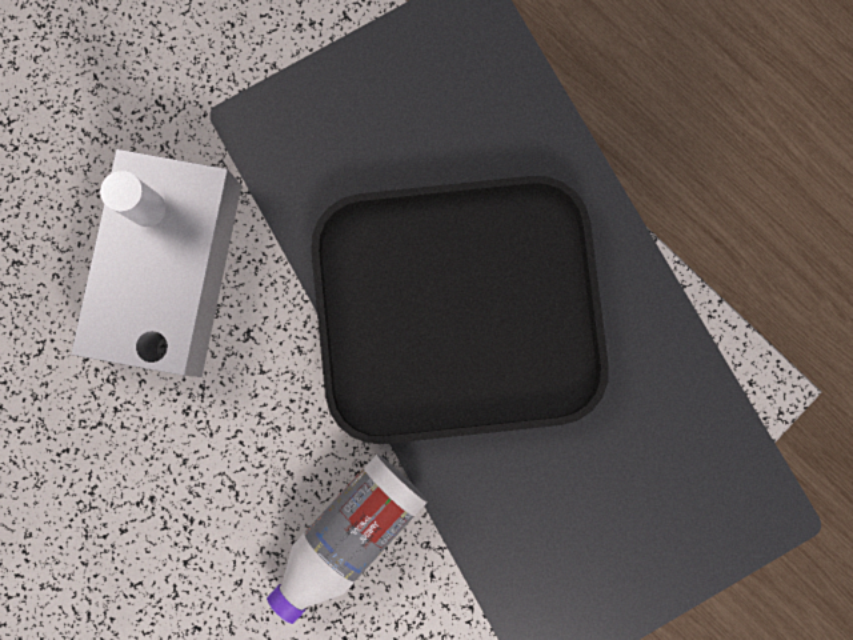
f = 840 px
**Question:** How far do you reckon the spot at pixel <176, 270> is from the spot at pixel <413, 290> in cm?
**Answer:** 19.6

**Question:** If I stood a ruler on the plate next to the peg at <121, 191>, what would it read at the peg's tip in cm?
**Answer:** 5.8

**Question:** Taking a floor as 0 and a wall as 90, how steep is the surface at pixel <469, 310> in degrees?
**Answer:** 0

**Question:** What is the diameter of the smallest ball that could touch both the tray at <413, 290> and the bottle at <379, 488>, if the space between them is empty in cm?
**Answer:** 0.8

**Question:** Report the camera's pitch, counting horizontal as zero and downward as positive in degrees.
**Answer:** 85

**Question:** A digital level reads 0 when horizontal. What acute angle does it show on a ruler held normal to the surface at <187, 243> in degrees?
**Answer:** 90

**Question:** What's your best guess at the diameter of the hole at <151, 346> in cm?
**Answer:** 2.5

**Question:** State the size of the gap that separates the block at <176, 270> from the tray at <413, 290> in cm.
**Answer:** 7.3

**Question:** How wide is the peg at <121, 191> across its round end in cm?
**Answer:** 3.0

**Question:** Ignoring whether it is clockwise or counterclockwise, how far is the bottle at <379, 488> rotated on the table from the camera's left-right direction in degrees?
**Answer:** 47

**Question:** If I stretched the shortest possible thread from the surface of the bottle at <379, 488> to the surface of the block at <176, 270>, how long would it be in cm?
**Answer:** 15.3

